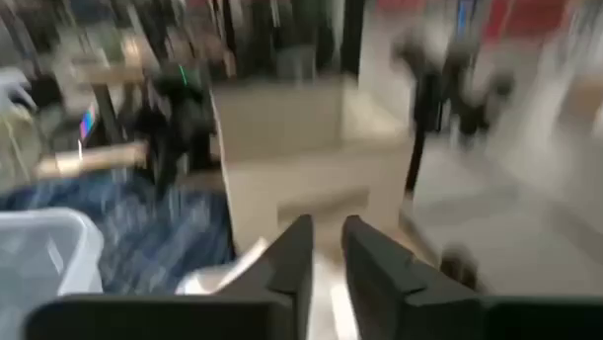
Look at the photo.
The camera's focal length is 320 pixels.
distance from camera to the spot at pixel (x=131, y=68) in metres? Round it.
Somewhere near 1.56 m.
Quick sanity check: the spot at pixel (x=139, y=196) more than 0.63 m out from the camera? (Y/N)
N
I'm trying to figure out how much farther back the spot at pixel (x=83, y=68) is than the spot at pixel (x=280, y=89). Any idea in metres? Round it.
Roughly 0.90 m farther from the camera.
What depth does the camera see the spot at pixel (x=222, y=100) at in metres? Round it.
It's about 0.64 m away.
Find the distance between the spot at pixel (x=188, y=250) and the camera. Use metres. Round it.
0.46 m or so.
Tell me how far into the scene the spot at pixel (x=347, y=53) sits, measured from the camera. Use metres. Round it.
Somewhere near 0.73 m.
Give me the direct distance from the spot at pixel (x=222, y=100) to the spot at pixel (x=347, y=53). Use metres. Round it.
I'd say 0.30 m.
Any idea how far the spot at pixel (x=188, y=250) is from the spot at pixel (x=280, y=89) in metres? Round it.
Close to 0.37 m.
